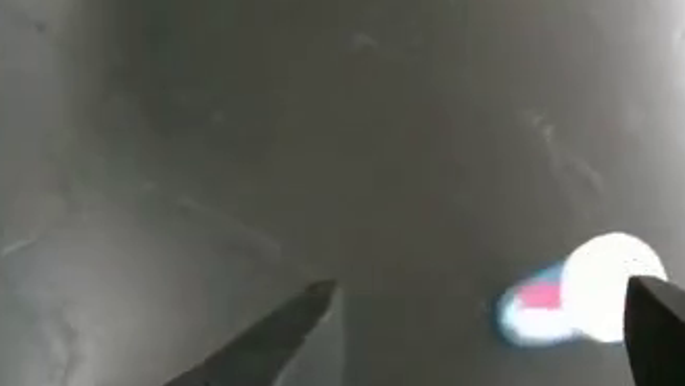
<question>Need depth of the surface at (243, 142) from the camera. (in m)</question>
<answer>0.230 metres</answer>
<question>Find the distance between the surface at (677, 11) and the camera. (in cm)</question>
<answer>27.0 centimetres</answer>
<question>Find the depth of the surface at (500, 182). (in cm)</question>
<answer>23.8 centimetres</answer>
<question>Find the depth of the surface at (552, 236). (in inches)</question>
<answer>9.2 inches</answer>
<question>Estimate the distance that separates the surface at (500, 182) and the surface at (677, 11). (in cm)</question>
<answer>11.7 centimetres</answer>
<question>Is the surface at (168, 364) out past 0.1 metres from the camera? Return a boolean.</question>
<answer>True</answer>
